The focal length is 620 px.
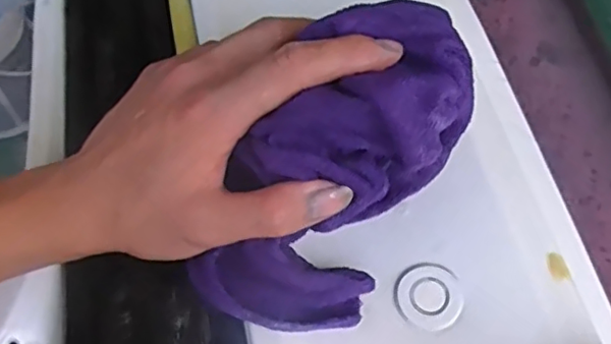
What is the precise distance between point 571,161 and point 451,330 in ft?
1.15

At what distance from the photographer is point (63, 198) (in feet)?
0.92

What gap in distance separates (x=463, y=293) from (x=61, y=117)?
24.3 cm

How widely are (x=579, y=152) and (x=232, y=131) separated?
1.404 ft

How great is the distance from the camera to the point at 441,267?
30.2 centimetres

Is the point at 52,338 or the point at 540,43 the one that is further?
the point at 540,43

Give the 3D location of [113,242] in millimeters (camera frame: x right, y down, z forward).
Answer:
(-88, 33, 286)

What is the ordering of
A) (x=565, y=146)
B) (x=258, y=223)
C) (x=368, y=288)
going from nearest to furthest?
(x=258, y=223) → (x=368, y=288) → (x=565, y=146)

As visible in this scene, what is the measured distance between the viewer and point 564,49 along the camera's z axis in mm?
639

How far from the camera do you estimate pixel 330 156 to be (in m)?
0.26

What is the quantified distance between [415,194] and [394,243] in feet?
0.10

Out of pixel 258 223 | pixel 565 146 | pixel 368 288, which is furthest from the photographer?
pixel 565 146

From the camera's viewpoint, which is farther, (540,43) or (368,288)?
(540,43)

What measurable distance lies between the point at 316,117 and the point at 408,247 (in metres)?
0.09

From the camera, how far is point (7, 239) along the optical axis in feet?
0.90

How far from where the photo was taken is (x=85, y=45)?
0.40 meters

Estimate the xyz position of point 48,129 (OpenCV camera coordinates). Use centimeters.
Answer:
(-14.5, -2.4, 35.1)

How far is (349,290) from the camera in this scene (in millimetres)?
285

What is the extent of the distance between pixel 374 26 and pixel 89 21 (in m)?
0.22

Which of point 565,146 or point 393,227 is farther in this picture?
point 565,146

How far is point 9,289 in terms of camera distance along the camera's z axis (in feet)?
0.98

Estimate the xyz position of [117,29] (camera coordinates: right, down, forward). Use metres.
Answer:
(-0.121, -0.092, 0.399)

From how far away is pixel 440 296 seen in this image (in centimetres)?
29.5
